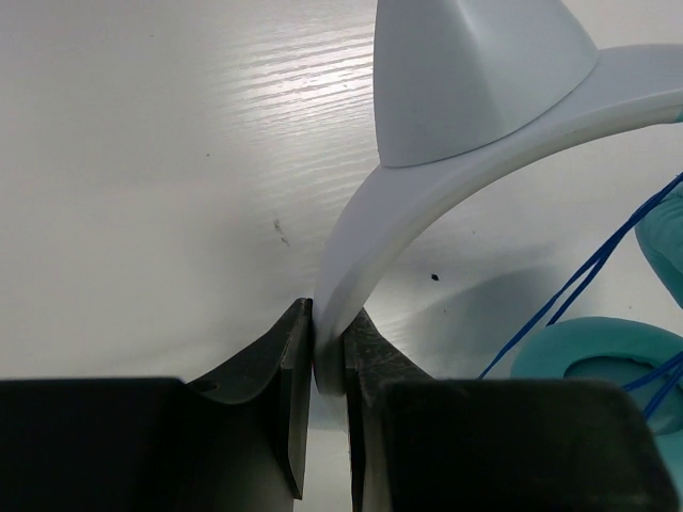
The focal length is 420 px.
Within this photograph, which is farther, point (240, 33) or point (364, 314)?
point (240, 33)

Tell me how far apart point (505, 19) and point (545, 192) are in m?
0.173

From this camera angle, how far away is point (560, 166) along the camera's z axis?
0.230 meters

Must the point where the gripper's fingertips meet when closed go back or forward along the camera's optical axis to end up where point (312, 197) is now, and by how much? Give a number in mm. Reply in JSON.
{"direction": "forward", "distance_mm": 53}

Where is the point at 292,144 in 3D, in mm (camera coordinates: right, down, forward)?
(-25, -56, 198)

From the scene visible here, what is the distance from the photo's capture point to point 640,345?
177 millimetres

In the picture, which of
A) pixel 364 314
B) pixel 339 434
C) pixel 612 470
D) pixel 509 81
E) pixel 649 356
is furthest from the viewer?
pixel 339 434

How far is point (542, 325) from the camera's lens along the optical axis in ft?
0.776

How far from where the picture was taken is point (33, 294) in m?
0.180

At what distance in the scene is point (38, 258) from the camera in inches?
7.04

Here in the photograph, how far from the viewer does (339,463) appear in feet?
0.715

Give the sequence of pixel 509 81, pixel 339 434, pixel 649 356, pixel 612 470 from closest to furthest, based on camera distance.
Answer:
pixel 612 470
pixel 509 81
pixel 649 356
pixel 339 434

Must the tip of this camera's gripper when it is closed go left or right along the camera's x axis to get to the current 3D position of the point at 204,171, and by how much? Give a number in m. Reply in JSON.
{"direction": "left", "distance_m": 0.058}

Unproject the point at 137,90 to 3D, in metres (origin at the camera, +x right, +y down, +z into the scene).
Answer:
(-0.091, -0.075, 0.181)

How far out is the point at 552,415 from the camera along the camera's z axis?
0.032 metres

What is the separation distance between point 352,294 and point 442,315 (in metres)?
0.128

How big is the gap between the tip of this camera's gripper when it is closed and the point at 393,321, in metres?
0.076

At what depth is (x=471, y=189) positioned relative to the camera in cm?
8.8

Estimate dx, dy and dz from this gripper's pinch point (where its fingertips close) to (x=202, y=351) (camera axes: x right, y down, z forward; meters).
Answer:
(-0.062, 0.026, 0.048)

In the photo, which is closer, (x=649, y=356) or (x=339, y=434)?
(x=649, y=356)

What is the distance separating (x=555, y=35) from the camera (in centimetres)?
8.1

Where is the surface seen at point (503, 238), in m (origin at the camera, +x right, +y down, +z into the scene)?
(0.086, -0.013, 0.226)

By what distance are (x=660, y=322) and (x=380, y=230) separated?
9.76 inches

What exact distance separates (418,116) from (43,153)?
169 mm

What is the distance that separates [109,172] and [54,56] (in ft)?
0.168

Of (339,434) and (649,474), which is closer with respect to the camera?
(649,474)
